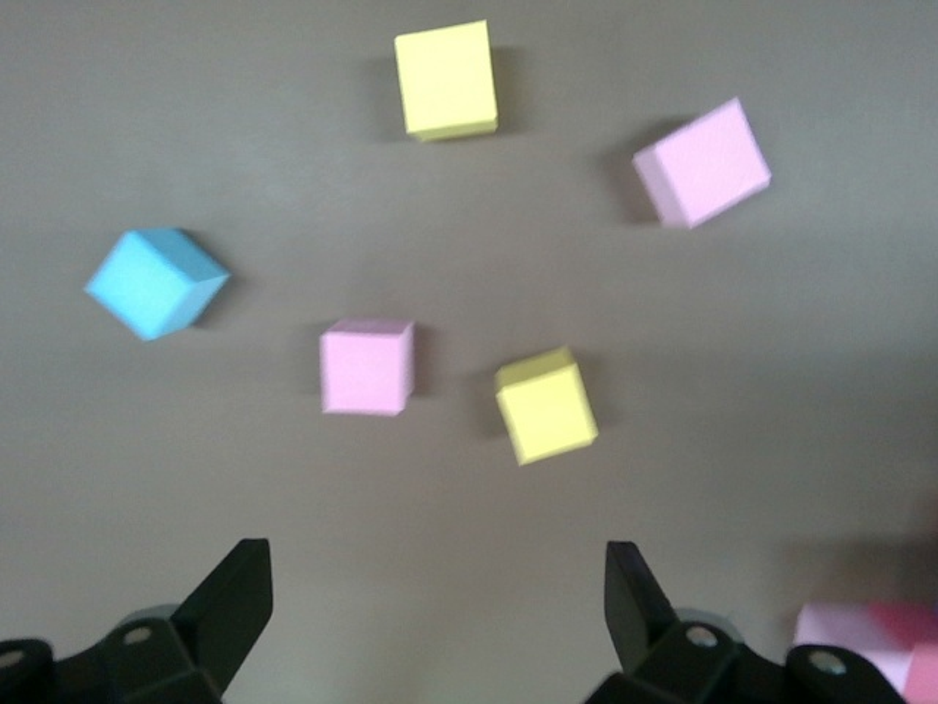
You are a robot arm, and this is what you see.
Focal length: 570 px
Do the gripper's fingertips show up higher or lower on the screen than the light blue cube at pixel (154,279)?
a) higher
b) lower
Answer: b
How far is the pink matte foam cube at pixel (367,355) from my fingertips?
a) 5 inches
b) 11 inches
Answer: b
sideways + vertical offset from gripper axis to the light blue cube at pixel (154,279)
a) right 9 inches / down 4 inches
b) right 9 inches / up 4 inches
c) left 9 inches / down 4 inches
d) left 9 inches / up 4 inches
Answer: d
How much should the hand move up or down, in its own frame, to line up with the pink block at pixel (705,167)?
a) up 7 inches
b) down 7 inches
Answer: a
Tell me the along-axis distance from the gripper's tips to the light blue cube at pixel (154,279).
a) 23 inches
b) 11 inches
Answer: b
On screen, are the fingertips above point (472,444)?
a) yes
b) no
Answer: b
